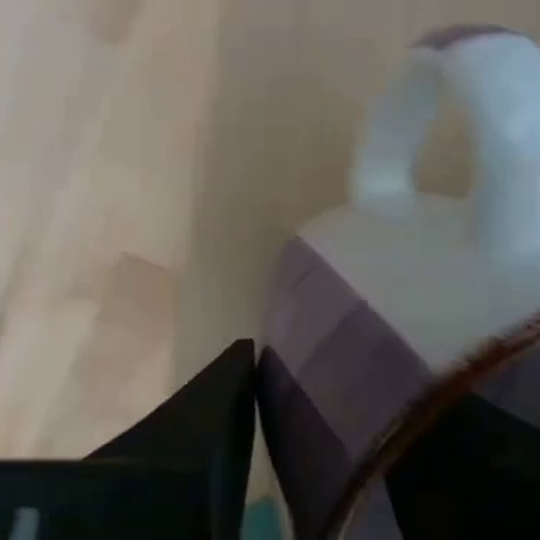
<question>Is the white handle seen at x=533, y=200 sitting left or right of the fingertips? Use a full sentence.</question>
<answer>In the photo, the white handle seen at x=533, y=200 is found to the right of the gripper.</answer>
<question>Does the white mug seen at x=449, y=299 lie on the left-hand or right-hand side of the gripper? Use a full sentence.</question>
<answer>The white mug seen at x=449, y=299 lies to the gripper's right.</answer>
